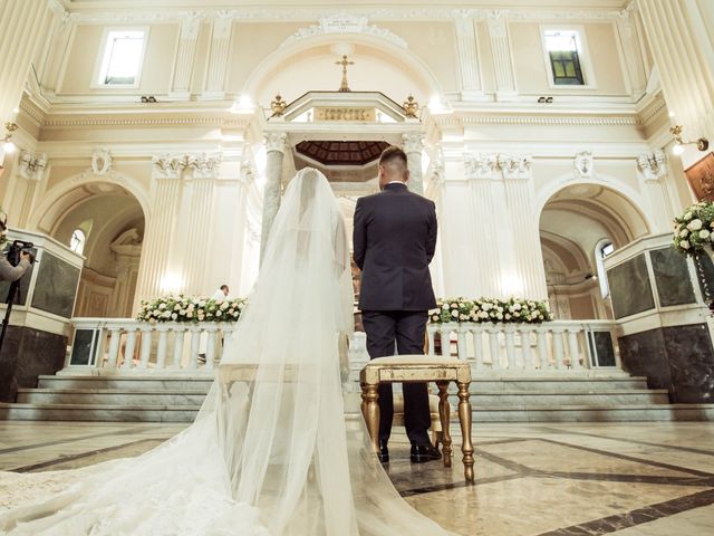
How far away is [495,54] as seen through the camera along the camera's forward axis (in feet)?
43.5

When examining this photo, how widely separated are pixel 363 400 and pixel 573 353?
6.31 m

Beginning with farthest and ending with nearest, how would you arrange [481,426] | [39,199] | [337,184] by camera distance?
[39,199]
[337,184]
[481,426]

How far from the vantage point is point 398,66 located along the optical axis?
1371cm

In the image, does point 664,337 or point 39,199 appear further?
point 39,199

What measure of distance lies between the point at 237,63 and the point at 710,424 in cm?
1404

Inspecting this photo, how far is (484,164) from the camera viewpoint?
12.0 meters

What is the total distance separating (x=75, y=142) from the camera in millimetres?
12320

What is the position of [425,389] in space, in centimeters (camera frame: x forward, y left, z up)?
(283, -45, -80)

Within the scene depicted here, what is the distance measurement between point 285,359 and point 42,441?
2.85m

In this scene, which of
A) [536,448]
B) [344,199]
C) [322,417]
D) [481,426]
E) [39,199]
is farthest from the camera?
[344,199]

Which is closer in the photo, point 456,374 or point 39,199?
point 456,374

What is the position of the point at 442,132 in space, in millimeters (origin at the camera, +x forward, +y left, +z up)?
(12430, -2486, 3948)

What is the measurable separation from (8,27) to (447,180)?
10.0m

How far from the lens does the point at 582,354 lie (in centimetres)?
777

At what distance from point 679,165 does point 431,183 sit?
6.54 m

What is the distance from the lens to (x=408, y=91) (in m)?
15.6

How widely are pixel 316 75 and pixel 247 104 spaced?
11.7 ft

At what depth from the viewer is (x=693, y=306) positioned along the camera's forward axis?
19.3ft

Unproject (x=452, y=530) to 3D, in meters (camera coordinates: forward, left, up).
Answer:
(1.48, -0.33, -0.91)

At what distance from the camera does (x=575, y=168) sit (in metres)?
12.1

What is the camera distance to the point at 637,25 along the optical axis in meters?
13.2
